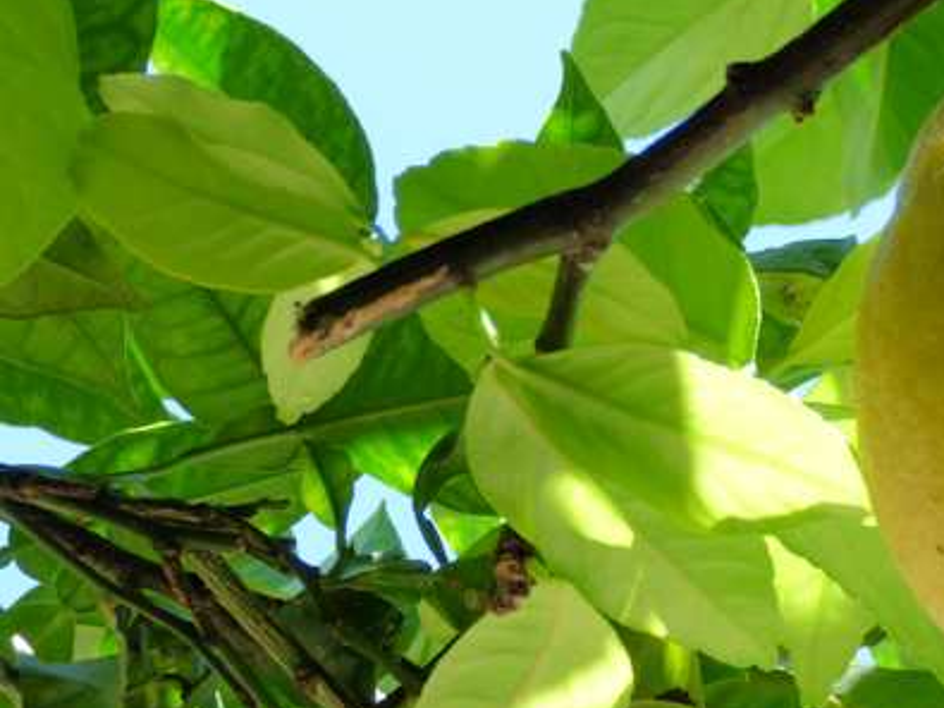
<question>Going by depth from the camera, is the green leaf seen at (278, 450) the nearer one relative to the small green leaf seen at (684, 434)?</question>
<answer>No.</answer>
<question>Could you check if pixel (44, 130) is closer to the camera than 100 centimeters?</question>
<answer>Yes.</answer>
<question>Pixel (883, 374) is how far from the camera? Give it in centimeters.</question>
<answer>54</answer>
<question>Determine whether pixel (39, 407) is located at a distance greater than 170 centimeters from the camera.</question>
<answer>No.</answer>
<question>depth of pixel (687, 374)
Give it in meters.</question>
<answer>0.55</answer>
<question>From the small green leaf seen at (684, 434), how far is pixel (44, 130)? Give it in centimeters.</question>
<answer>12</answer>
